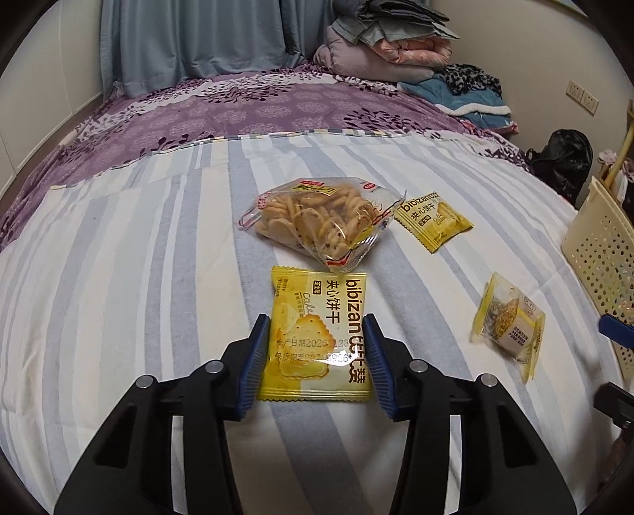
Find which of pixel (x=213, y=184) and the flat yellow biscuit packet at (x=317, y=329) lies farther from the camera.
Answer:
Pixel (x=213, y=184).
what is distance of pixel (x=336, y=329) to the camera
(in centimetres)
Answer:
Roughly 11.8 cm.
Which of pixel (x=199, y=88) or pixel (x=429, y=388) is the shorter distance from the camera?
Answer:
Pixel (x=429, y=388).
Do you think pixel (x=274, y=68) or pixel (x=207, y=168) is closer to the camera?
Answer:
Pixel (x=207, y=168).
